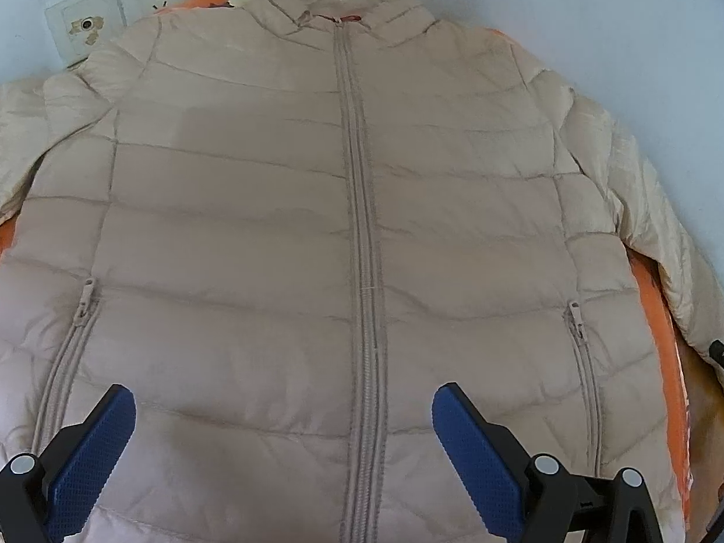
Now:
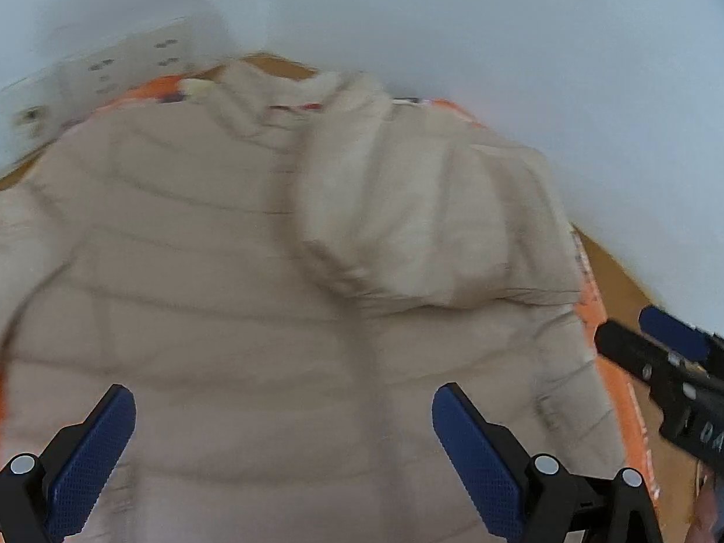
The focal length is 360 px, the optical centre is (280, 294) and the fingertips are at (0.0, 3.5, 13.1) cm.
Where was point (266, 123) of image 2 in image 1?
[305, 24]
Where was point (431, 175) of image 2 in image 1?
[467, 89]
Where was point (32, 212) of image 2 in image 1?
[71, 89]
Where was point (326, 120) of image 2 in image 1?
[364, 26]
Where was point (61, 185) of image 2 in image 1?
[101, 68]
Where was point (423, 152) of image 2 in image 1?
[459, 65]
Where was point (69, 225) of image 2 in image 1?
[102, 95]
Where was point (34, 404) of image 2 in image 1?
[40, 236]
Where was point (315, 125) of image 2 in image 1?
[353, 30]
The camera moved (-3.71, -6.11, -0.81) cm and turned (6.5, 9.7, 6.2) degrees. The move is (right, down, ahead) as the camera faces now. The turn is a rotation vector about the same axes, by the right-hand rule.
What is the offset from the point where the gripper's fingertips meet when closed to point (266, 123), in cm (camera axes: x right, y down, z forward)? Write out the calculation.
Match in image 1: (305, 24)
Lens distortion: noticeable, but triangulation still works here
Without the rotation = (305, 24) rotated by (-6.5, -9.7, -6.2) degrees = (219, 83)
Shift in x = 219 − 266 = -47 px
Pixels from centre = 219 − 280 = -61 px
Depth = (focal length × move right − pixels from centre × move ahead) / shift = (360 × (-3.71) − (-61) × (-0.81)) / (-47) = (-1335.6 − 49.41) / (-47) = -1385.01 / (-47) = 29.5 cm
Right of the camera ≈ -1.3 cm
Down from the camera ≈ -15.2 cm
From the fingertips = (right, down, depth) − fingertips = (-1.3, -15.2, 29.5) − (0.0, 3.5, 13.1) = (-1.3, -18.7, 16.4) cm
Between the fingers? no
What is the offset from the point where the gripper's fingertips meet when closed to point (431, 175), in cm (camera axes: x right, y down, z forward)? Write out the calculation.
Match in image 1: (467, 89)
Lens distortion: too large to triangulate
Depth by eye ≈ 28.0 cm
Right of the camera ≈ 13.1 cm
Down from the camera ≈ -10.3 cm
From the fingertips = (right, down, depth) − fingertips = (13.1, -10.3, 28.0) − (0.0, 3.5, 13.1) = (13.1, -13.8, 14.9) cm
Between the fingers? no
